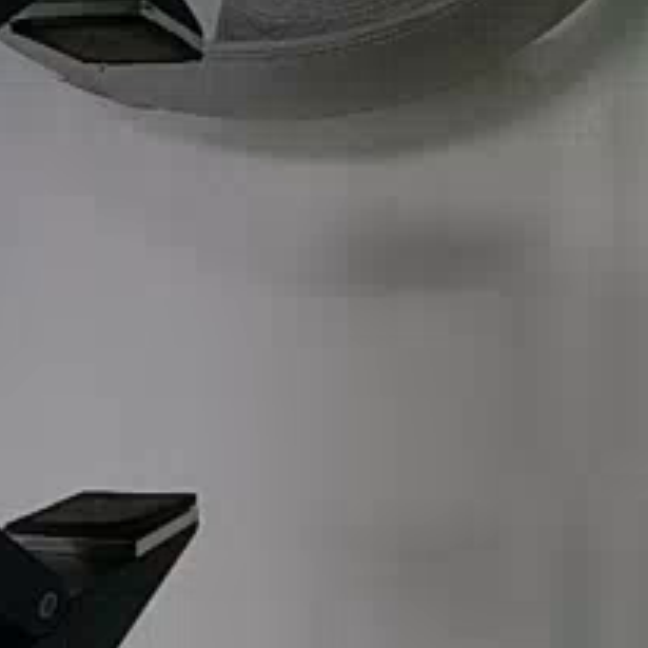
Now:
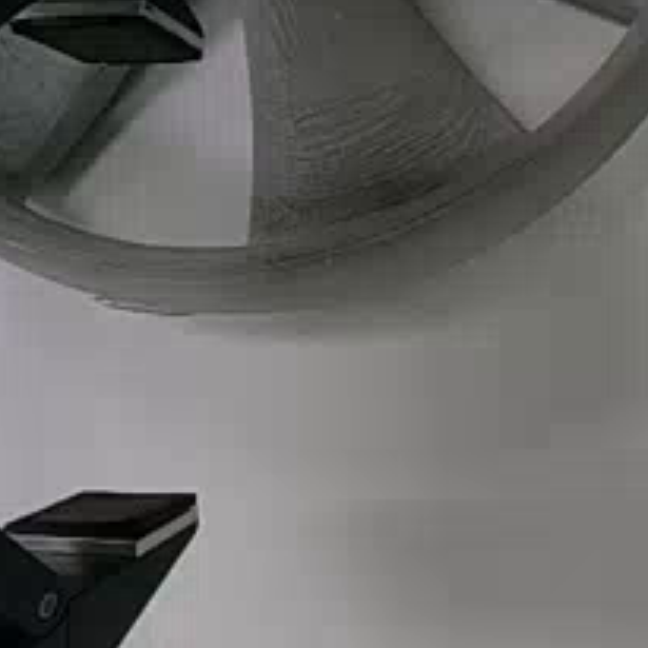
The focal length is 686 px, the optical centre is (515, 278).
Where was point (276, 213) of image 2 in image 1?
[238, 29]
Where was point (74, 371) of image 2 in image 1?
[24, 151]
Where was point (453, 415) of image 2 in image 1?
[373, 239]
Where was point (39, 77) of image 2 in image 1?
out of view
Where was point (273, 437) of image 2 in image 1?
[205, 236]
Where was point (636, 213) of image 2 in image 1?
[565, 87]
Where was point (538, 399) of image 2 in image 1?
[451, 236]
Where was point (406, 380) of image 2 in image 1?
[335, 202]
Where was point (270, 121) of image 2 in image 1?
out of view
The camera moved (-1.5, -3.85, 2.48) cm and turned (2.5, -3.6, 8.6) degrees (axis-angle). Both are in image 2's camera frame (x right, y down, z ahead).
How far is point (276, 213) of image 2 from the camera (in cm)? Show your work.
Same point in image 1: (238, 29)
Lens distortion: small
Corrected for the turn = (238, 29) rotated by (-2.5, 3.6, -8.6) degrees = (260, 107)
Shift in y = 107 − 213 = -106 px
Pixels from centre = 107 − 278 = -171 px
Depth = (focal length × move down − pixels from centre × move ahead) ÷ shift = (686 × (-3.85) − (-171) × 2.48) ÷ (-106) = (-2641.1 − (-424.08)) ÷ (-106) = -2217.02 ÷ (-106) = 20.9 cm
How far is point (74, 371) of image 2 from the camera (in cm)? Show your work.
Same point in image 1: (24, 151)
Lens distortion: too large to triangulate
Depth ≈ 21.9 cm
